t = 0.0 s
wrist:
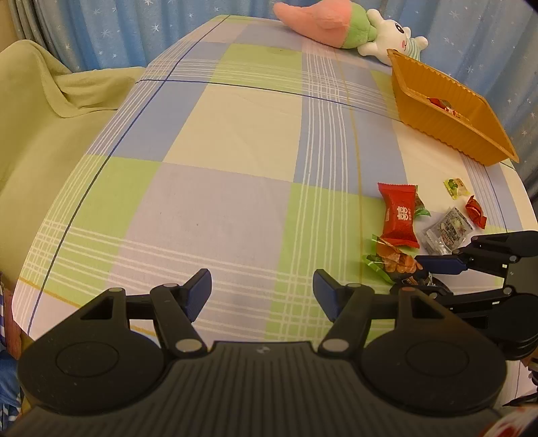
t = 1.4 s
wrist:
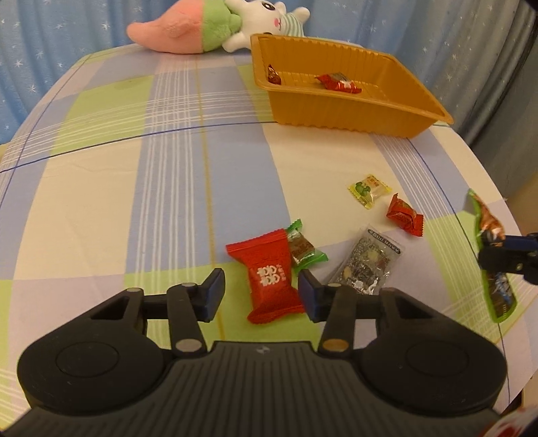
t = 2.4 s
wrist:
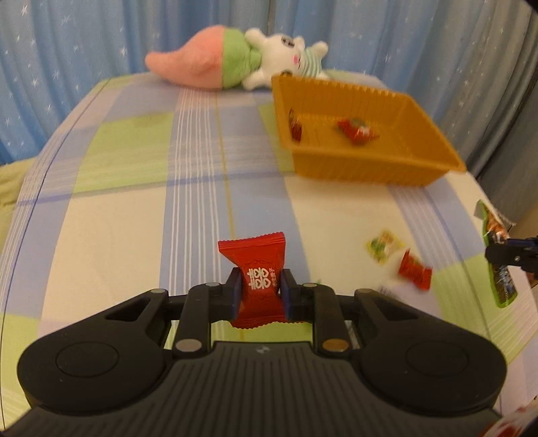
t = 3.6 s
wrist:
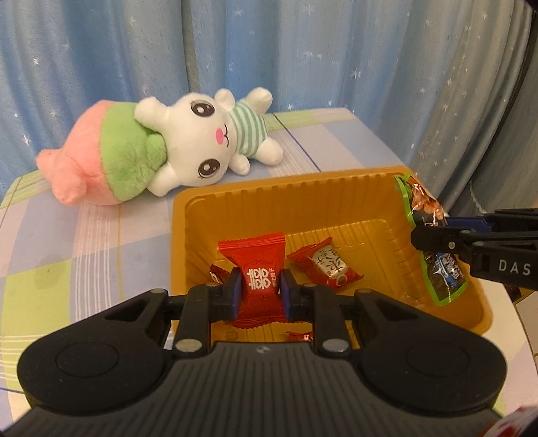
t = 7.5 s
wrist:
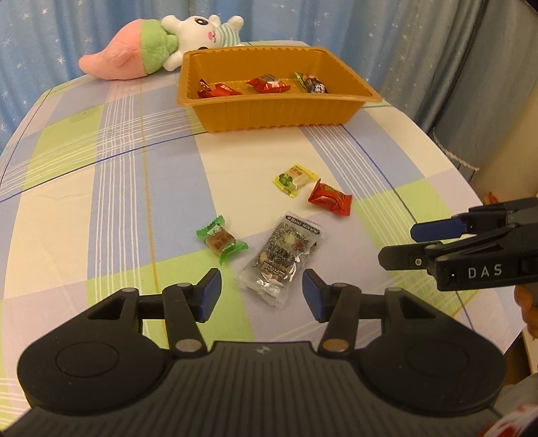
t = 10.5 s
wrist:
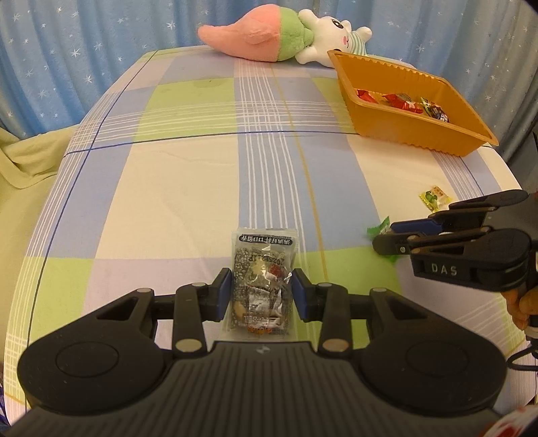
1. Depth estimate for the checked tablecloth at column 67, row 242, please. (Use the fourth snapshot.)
27.0 cm
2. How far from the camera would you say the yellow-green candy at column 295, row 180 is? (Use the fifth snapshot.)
27.6 cm
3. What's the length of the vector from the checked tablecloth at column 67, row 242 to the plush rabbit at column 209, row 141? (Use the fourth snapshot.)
24.3 cm
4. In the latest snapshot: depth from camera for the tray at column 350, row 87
27.9 cm
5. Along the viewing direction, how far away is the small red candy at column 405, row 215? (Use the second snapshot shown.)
22.2 cm
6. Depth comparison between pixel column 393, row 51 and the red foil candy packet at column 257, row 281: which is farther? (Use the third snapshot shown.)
Pixel column 393, row 51
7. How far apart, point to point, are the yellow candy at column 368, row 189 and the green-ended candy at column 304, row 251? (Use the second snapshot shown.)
10.5 cm
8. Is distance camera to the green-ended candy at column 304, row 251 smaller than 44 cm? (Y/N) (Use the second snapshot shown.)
Y
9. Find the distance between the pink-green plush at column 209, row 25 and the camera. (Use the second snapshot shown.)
34.7 cm
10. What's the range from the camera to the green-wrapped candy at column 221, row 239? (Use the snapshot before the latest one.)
22.5 cm
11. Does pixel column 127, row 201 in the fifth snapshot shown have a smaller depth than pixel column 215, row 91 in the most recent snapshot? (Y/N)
Y
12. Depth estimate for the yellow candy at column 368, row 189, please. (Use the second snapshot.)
24.3 cm
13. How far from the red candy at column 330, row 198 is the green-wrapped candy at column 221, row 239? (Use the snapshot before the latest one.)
12.0 cm
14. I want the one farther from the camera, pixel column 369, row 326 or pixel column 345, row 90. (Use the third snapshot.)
Pixel column 345, row 90
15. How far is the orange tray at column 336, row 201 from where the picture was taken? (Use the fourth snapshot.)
27.2 cm
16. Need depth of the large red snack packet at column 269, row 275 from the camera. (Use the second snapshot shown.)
17.2 cm
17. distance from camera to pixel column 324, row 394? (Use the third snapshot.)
4.3 cm
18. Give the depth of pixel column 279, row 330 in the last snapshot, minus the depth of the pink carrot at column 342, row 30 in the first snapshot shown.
-26.7 cm
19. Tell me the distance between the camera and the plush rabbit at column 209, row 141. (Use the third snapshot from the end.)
28.7 cm
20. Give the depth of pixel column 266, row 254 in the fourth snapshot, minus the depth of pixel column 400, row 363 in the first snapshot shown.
10.9 cm
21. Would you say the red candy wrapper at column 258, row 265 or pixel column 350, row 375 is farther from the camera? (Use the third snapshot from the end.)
The red candy wrapper at column 258, row 265
